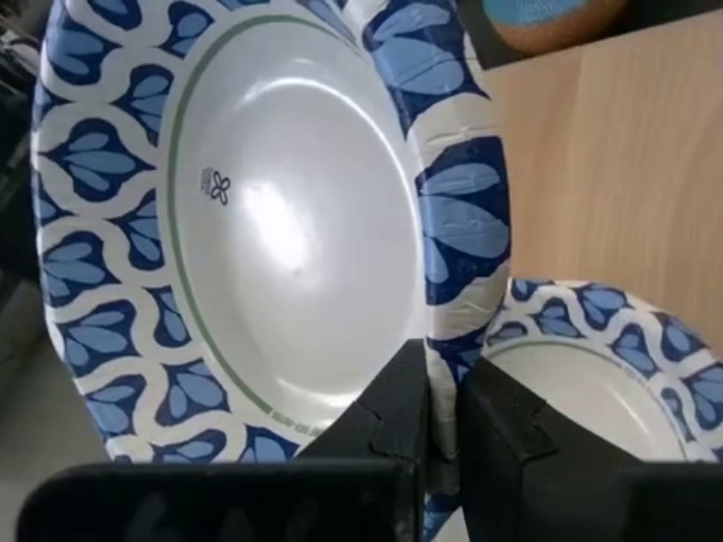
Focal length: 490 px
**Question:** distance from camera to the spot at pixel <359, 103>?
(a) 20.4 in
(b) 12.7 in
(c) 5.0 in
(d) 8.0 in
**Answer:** c

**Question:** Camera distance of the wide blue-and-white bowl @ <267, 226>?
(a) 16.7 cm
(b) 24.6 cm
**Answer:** a

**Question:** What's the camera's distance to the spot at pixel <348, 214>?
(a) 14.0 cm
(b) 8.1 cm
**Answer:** a

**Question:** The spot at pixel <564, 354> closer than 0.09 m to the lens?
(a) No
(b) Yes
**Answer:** a

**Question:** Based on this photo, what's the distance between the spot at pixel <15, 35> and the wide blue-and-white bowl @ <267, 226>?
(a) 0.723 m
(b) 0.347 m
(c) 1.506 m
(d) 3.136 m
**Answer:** d

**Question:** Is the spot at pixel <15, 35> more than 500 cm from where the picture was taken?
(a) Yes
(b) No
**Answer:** b

